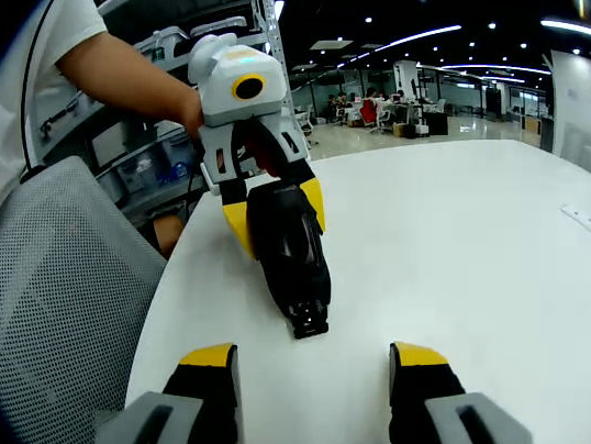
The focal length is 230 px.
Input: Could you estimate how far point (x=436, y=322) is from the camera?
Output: 12.6 cm from the camera.
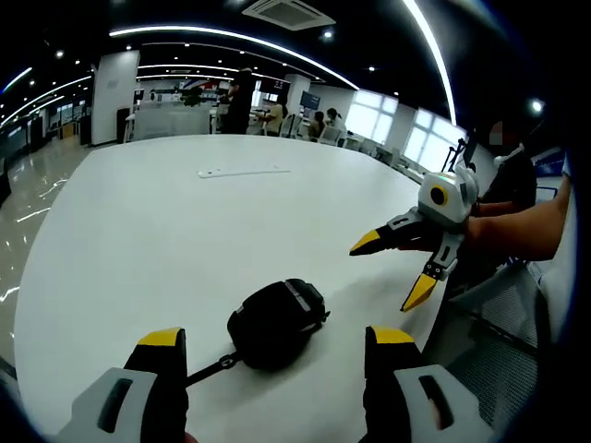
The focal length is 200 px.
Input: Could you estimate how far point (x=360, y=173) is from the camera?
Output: 82.9 cm from the camera.
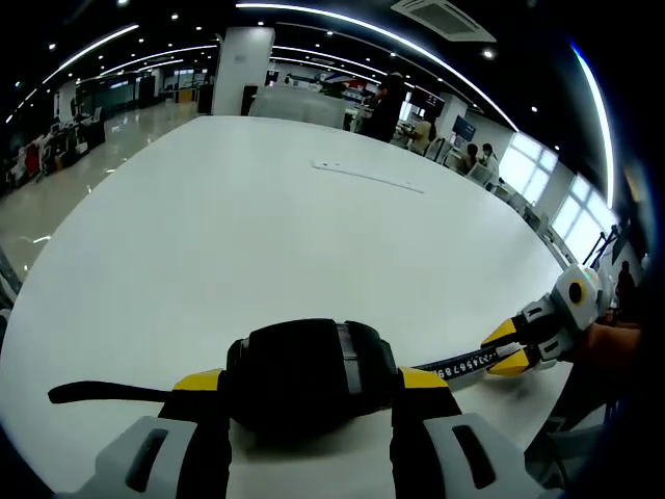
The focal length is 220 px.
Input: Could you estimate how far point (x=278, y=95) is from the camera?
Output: 85.2 cm from the camera.
